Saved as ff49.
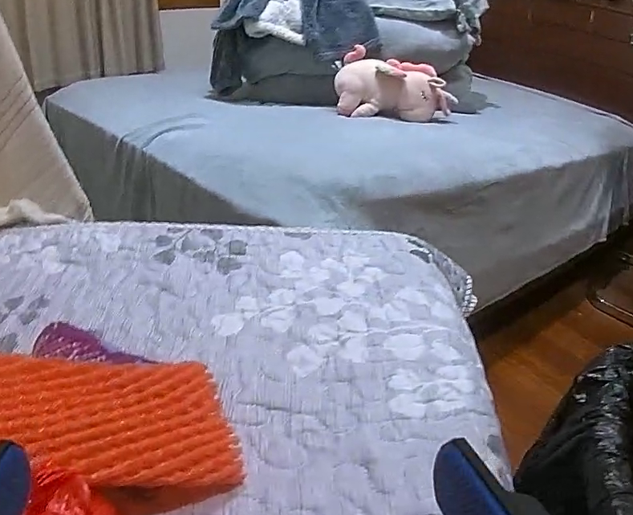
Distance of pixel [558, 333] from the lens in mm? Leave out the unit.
1230
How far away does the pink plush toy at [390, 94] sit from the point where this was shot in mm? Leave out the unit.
1204
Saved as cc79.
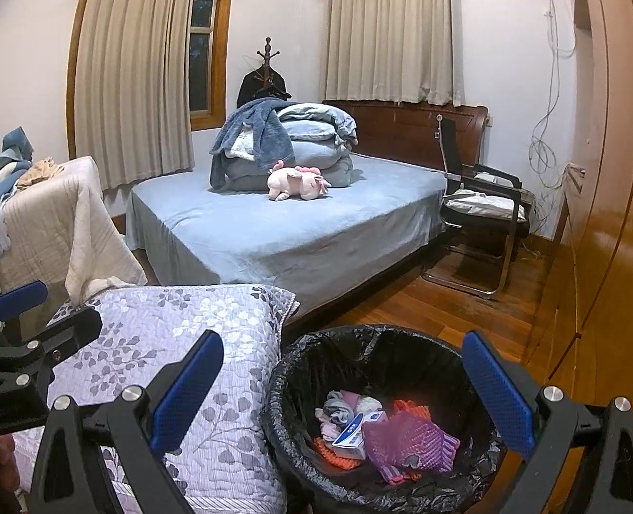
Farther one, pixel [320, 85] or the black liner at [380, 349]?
pixel [320, 85]
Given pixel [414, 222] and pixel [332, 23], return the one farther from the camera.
pixel [332, 23]
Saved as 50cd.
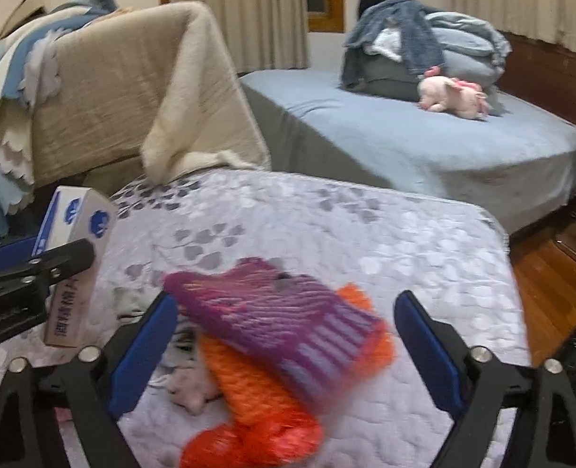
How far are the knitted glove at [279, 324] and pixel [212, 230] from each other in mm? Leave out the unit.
221
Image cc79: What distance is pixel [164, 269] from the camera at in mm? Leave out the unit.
1427
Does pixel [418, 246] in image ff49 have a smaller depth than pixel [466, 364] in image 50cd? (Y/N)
N
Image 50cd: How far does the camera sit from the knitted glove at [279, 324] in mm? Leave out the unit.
143
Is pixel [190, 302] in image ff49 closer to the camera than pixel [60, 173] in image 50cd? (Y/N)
Y
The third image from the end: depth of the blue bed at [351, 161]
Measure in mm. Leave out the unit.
810
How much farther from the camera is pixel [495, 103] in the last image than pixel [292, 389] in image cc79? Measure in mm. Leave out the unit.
648
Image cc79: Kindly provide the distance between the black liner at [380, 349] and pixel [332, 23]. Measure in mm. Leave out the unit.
3218
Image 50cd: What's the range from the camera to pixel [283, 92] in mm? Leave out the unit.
1249
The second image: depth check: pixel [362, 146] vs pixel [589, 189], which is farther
pixel [362, 146]
